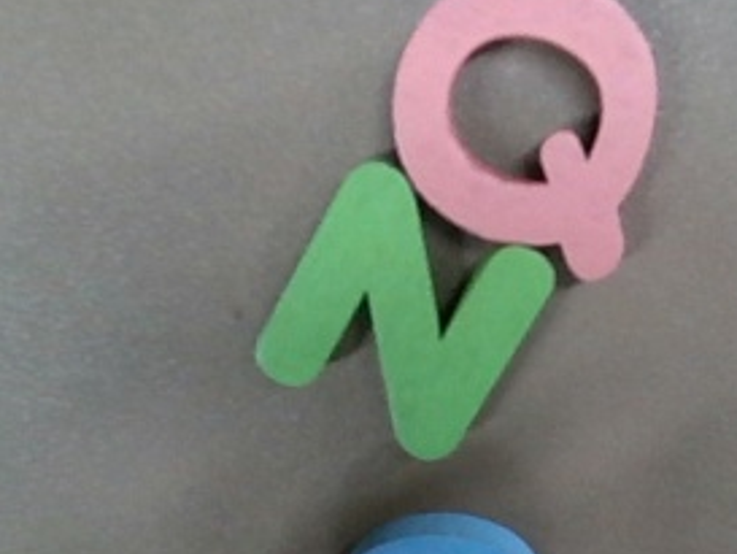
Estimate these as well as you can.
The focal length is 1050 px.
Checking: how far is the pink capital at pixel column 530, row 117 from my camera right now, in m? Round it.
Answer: Looks like 0.14 m.
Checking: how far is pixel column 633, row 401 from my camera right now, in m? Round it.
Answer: Looks like 0.14 m.
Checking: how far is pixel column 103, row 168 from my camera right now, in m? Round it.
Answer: Looks like 0.15 m.
